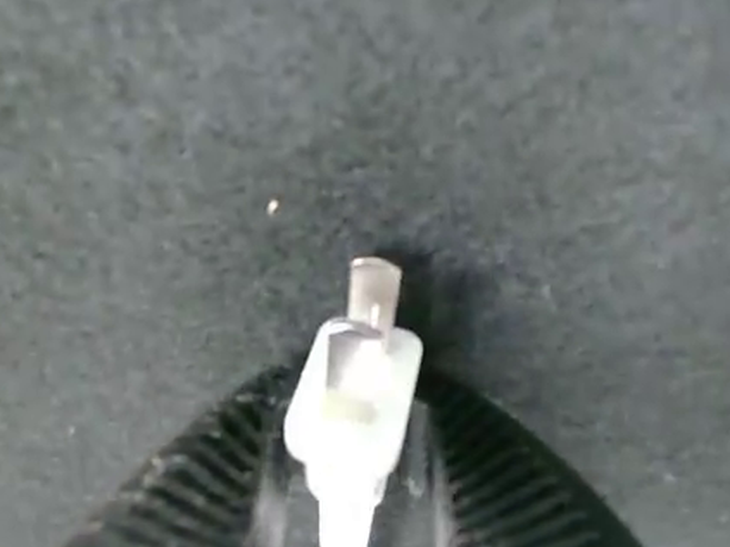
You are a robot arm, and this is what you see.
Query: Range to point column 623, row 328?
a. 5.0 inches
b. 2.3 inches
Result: a.
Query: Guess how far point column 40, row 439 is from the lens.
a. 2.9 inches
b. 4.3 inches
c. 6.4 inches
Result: c.
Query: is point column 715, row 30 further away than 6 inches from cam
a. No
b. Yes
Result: a.
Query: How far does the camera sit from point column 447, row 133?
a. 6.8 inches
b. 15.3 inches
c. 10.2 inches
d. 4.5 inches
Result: d.
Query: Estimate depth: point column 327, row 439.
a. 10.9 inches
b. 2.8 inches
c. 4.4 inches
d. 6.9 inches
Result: c.
